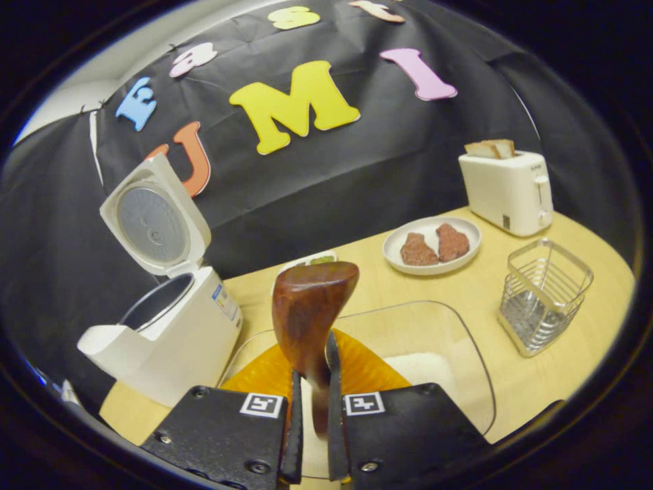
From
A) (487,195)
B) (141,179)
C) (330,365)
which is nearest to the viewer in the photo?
(330,365)

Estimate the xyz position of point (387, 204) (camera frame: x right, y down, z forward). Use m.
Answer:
(0.202, -0.151, 0.689)

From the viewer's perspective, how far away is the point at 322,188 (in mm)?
678

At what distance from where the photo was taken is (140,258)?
0.36 meters

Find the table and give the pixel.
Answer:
(580,340)

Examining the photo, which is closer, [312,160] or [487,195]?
[487,195]

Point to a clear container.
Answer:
(458, 340)

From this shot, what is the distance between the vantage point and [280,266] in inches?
26.12

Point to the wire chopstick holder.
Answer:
(543,293)

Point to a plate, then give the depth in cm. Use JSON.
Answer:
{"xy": [434, 245], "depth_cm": 45.0}

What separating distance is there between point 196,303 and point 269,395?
280 mm

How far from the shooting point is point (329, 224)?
0.72 meters

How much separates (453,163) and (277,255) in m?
0.73

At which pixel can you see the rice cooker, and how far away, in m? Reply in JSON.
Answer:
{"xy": [172, 340], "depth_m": 0.207}

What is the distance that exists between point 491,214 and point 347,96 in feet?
1.86

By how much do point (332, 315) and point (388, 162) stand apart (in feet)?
2.19

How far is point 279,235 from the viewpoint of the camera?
74.0cm

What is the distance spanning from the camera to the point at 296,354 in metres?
0.09

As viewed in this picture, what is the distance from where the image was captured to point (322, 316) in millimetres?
82

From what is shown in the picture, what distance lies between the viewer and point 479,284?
0.943 feet

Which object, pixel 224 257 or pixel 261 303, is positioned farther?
pixel 224 257

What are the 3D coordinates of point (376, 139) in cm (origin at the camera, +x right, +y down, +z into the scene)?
(16.3, -37.5, 60.0)

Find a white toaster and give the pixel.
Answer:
(505, 193)
